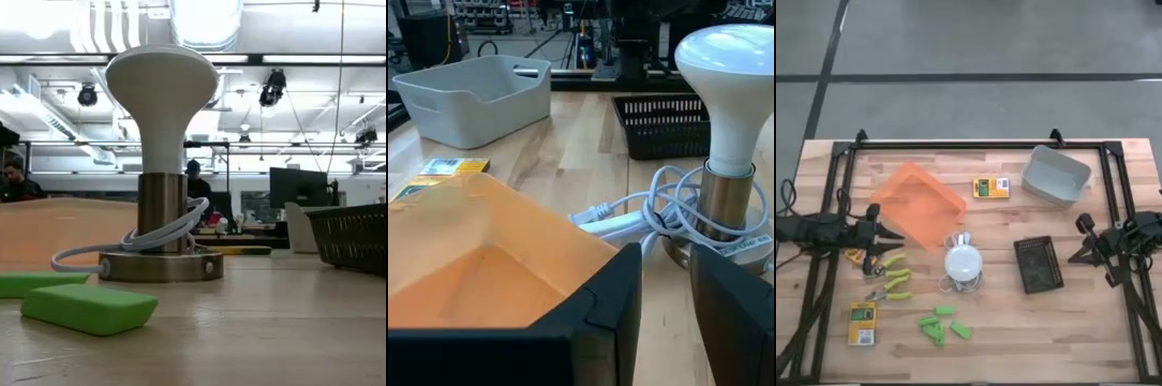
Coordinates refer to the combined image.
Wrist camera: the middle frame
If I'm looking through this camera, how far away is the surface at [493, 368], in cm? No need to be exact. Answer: 4 cm
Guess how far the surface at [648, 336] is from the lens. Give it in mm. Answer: 242 mm
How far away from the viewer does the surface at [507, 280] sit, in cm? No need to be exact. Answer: 30 cm
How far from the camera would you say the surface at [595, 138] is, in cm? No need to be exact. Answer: 53 cm
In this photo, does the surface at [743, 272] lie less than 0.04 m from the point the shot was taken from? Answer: no
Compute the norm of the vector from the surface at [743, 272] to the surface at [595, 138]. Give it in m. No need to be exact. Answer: 0.47 m
